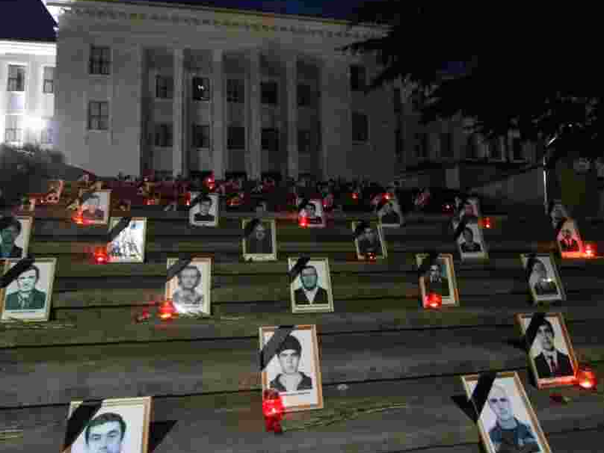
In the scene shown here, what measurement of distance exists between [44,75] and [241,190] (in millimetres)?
29398

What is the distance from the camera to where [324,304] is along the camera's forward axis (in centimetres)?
342

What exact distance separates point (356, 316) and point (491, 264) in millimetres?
2299

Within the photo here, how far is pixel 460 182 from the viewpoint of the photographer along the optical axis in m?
23.4

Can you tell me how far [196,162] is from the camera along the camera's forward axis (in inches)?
1023

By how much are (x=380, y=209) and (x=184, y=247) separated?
10.1 ft

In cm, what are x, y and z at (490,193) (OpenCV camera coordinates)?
(847, -150, 1721)

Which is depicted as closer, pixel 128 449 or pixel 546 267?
pixel 128 449

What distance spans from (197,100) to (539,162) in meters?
21.6

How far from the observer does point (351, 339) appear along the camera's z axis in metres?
3.15

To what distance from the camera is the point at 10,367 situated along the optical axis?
7.96ft

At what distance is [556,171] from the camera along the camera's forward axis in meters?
9.17

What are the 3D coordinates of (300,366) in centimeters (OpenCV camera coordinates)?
(-1, 93, 246)

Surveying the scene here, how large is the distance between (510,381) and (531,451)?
0.38 meters

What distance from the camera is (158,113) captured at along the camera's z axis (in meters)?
25.5

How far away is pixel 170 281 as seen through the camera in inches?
129

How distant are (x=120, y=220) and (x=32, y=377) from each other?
2118 mm

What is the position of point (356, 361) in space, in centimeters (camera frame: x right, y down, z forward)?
(40, 98, 271)

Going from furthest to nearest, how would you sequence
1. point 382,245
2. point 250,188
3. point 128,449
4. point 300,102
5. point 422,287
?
point 300,102 > point 250,188 > point 382,245 > point 422,287 > point 128,449

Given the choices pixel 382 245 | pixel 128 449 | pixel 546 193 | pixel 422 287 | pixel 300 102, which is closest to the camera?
pixel 128 449

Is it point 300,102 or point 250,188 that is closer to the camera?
point 250,188

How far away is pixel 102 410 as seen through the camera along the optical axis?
1.83m

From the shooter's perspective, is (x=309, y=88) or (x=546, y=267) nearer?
(x=546, y=267)
